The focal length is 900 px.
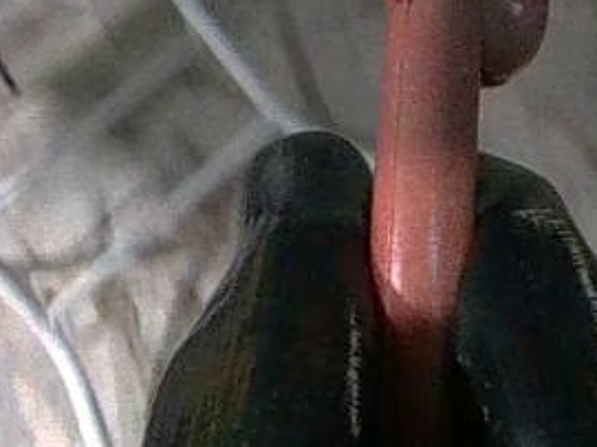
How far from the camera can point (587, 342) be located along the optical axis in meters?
0.063

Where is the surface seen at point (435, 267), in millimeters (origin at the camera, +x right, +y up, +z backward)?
(11, -3, -70)

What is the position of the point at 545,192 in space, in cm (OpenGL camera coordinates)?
(2.2, 0.3, -8.0)

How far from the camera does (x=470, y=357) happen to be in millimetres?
66

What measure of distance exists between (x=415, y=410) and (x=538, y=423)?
11mm

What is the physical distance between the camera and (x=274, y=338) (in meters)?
0.062

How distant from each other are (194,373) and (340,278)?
13 millimetres

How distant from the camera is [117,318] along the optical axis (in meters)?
1.122

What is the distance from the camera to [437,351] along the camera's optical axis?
0.069m

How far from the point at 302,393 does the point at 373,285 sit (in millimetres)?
15

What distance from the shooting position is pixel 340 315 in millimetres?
65

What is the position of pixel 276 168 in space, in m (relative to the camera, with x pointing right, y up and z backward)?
(-0.002, 0.005, -0.085)

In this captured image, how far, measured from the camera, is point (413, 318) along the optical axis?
0.227 ft

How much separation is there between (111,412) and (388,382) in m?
1.023

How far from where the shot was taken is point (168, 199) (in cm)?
118.9

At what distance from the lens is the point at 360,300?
0.067 meters
